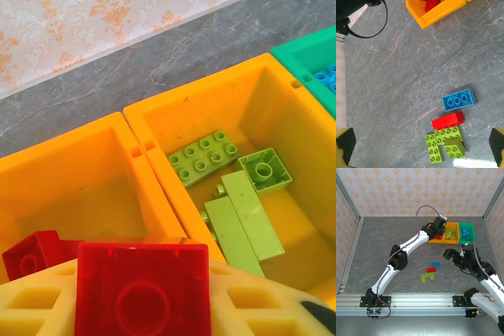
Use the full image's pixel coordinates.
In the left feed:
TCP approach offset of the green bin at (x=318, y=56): 16.9 centimeters
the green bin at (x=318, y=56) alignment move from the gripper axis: 14.0 centimeters right / 5.8 centimeters up
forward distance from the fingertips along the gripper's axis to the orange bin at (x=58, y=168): 9.9 centimeters
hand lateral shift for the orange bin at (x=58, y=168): 5.7 centimeters left
